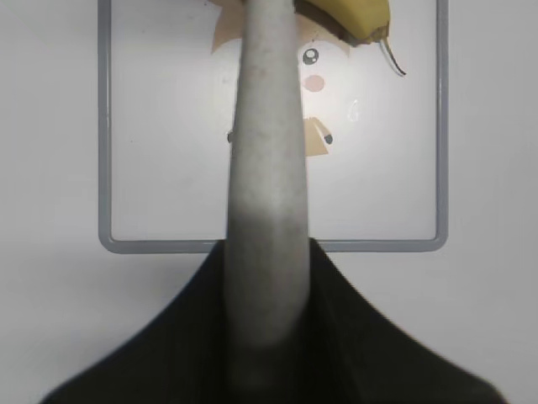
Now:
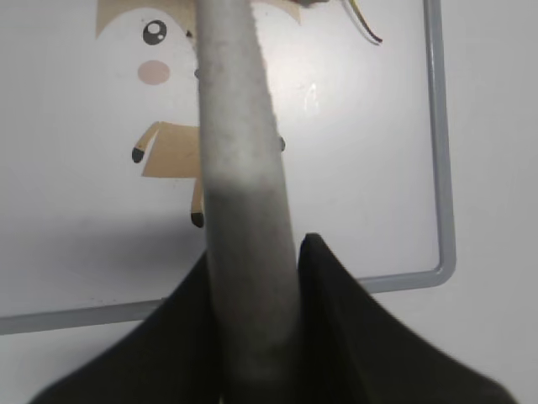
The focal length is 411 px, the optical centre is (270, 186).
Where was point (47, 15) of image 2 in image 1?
[179, 37]
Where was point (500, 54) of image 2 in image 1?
[488, 90]
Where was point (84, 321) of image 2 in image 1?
[179, 252]
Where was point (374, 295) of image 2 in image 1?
[386, 255]
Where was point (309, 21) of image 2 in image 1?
[356, 56]
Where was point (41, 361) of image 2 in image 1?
[143, 279]
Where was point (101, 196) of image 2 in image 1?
[201, 164]
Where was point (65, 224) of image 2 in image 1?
[175, 181]
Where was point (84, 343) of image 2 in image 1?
[175, 269]
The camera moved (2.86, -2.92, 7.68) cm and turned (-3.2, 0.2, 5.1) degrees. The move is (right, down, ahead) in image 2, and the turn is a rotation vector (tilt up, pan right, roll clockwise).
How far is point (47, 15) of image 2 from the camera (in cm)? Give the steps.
Same point in image 1: (179, 37)
Lens distortion: small
With the camera's turn undone = (179, 37) rotated by (3.2, -0.2, -5.1) degrees = (161, 19)
Disparity in x = 161 - 47 = 114 px
Pixels from centre = 161 - 270 = -109 px
Depth = (focal length * move right - pixels from centre * move ahead) / disparity = (411 * 2.86 - (-109) * 7.68) / 114 = (1175.46 - (-837.12)) / 114 = 2012.58 / 114 = 17.7 cm
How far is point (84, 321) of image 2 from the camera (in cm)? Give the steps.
Same point in image 1: (179, 252)
Lens distortion: small
With the camera's turn undone = (179, 252) rotated by (3.2, -0.2, -5.1) degrees = (183, 237)
Disparity in x = 183 - 84 = 99 px
Pixels from centre = 183 - 270 = -87 px
Depth = (focal length * move right - pixels from centre * move ahead) / disparity = (411 * 2.86 - (-87) * 7.68) / 99 = (1175.46 - (-668.16)) / 99 = 1843.62 / 99 = 18.6 cm
